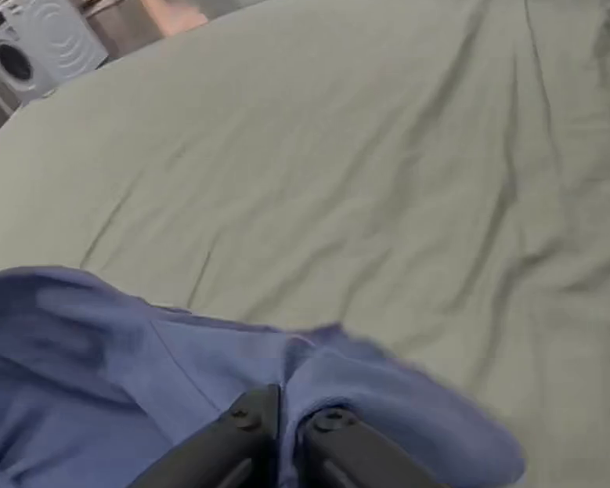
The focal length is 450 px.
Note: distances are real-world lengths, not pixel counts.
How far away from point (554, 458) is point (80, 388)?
1.149 ft

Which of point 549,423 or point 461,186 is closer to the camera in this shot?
point 549,423

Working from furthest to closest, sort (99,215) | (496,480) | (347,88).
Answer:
1. (99,215)
2. (347,88)
3. (496,480)

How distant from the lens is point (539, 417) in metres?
0.224

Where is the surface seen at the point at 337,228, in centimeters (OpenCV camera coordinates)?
(2.7, -1.3, 37.9)

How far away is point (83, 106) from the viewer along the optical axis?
94.5 centimetres

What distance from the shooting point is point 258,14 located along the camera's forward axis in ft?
2.739

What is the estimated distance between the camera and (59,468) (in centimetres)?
31.8

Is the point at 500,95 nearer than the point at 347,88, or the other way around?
the point at 500,95

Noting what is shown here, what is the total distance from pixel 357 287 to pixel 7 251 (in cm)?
61.2

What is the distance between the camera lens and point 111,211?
0.560 metres

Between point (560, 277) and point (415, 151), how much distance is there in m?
0.183

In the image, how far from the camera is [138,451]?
0.297 metres

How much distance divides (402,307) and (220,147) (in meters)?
0.337

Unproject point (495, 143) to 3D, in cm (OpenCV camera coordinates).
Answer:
(16.8, -8.6, 36.3)

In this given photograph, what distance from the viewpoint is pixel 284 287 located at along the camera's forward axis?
364 millimetres

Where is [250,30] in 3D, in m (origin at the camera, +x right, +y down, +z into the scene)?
(-0.104, -0.412, 0.791)

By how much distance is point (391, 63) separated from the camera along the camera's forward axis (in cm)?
51.0

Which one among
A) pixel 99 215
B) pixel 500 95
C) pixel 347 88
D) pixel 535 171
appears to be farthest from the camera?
pixel 99 215

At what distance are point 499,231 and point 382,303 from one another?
0.102 metres

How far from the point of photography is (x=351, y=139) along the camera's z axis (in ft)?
1.464

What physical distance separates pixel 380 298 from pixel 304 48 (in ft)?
1.515

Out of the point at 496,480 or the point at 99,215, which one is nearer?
the point at 496,480
